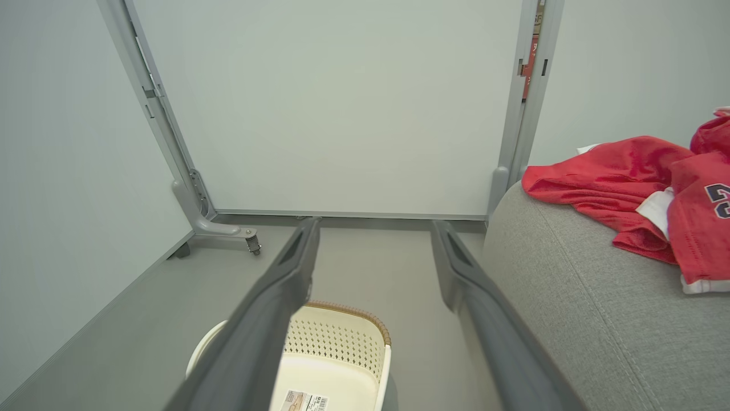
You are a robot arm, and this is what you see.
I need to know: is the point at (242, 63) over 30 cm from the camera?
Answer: yes
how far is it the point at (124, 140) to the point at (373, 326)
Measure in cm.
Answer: 72.7 cm
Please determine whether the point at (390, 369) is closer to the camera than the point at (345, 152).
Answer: yes
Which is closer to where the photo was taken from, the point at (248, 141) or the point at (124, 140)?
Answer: the point at (124, 140)
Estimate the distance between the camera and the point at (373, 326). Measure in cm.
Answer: 46.7 cm
